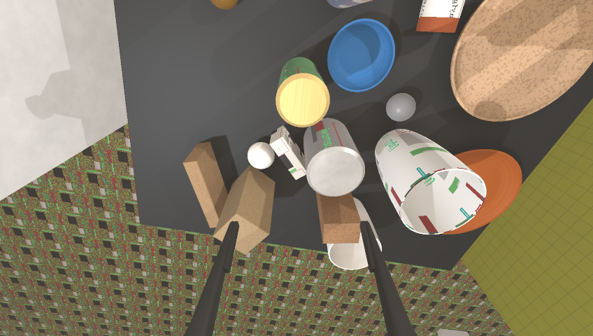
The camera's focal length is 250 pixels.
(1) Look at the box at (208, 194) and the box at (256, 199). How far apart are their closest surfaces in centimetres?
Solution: 1.4 cm
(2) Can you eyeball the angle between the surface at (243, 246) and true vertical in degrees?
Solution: 90 degrees
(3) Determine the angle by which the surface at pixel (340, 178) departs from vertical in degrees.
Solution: 90 degrees
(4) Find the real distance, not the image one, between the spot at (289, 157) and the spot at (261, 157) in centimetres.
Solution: 4.2 cm
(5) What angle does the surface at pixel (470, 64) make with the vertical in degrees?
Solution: 90 degrees
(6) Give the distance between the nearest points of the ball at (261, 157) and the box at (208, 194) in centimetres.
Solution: 6.0 cm
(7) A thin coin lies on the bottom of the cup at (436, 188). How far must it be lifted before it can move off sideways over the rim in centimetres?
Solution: 14.4 cm
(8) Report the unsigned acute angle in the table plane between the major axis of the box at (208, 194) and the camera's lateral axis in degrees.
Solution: 82 degrees
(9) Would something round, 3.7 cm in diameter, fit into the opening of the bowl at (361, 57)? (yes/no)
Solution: yes
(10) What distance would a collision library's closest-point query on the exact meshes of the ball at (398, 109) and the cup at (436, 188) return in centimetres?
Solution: 1.8 cm
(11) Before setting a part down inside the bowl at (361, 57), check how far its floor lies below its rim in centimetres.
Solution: 2.1 cm
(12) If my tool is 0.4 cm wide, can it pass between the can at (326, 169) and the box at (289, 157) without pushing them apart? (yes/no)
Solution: yes
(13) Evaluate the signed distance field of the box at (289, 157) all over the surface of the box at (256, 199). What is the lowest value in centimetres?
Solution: 5.0 cm
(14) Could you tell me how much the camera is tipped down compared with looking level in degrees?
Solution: 60 degrees
